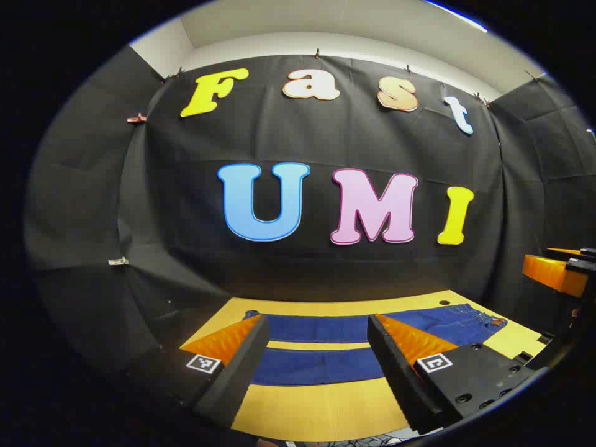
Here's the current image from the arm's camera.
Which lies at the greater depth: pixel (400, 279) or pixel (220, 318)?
Pixel (400, 279) is the more distant one.

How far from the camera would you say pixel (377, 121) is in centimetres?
It's about 66.0 centimeters away.

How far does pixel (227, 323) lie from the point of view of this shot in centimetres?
It's about 60.8 centimeters away.

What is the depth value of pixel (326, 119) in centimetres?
It's 65.9 centimeters away.

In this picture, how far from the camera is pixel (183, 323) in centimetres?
Pixel (183, 323) sits about 63.7 centimeters away.

